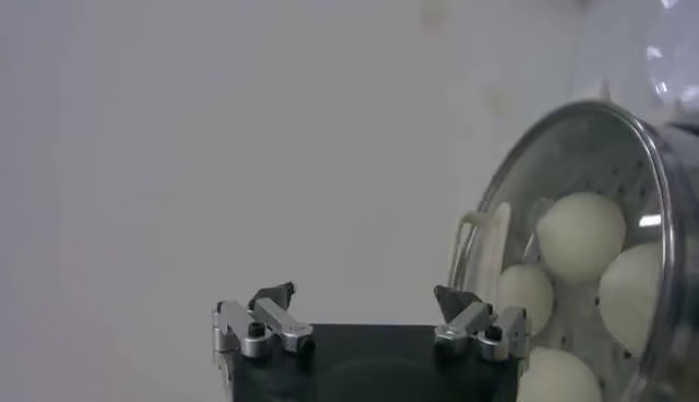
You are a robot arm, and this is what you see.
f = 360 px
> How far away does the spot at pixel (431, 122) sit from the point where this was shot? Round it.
Roughly 70cm.
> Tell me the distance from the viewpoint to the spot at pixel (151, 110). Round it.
About 67cm.
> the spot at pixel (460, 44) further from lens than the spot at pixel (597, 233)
yes
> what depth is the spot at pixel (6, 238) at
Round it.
62cm from the camera.
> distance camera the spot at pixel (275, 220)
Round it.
Close to 67cm.
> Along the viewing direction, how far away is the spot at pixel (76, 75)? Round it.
Roughly 66cm.
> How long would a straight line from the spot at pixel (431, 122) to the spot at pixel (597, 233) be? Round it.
It's about 45cm.
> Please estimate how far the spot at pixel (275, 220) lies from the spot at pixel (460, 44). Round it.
It's about 51cm.
